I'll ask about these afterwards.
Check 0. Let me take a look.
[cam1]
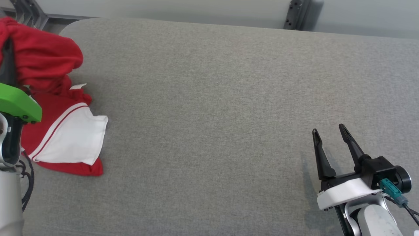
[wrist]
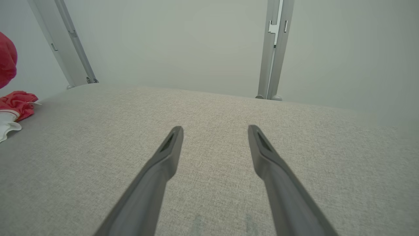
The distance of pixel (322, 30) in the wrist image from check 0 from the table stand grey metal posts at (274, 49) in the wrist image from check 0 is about 14.5 centimetres.
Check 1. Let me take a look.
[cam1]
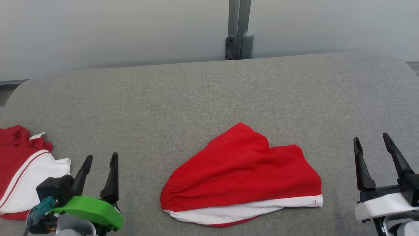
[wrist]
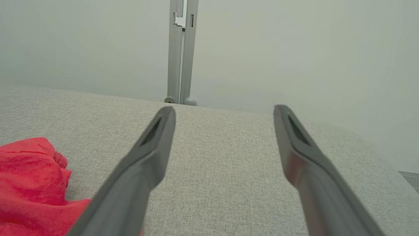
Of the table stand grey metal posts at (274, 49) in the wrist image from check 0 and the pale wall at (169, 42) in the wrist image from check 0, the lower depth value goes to the table stand grey metal posts.
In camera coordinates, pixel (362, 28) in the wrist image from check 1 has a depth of 65.9 centimetres.
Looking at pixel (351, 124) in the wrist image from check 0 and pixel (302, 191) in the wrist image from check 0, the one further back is pixel (351, 124) in the wrist image from check 0.
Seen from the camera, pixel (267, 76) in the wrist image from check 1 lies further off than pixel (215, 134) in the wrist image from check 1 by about 34.5 centimetres.
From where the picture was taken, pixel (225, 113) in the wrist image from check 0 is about 30.7 centimetres away.
